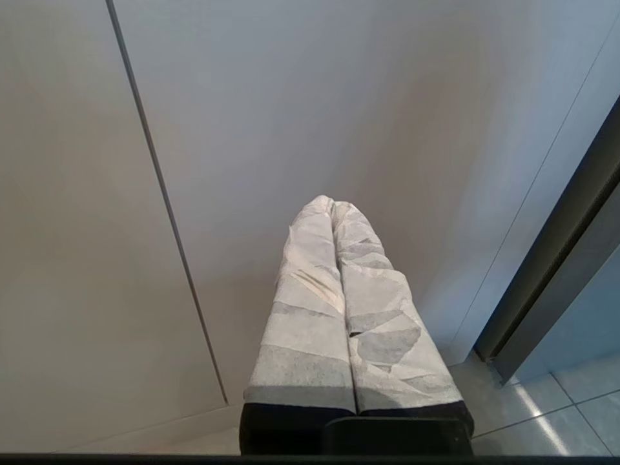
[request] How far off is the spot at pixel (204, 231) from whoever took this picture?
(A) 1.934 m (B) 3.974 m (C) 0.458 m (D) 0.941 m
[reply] C
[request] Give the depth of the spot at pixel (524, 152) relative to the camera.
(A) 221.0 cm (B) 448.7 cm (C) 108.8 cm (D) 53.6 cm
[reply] D
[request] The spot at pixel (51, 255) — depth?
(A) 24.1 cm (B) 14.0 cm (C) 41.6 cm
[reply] C
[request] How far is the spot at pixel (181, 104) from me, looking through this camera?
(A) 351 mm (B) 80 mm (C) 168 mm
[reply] A
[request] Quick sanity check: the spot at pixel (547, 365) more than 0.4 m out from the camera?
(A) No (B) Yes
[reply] B
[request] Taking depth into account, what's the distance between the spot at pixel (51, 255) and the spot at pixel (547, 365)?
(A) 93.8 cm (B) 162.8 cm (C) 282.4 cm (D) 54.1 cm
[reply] A
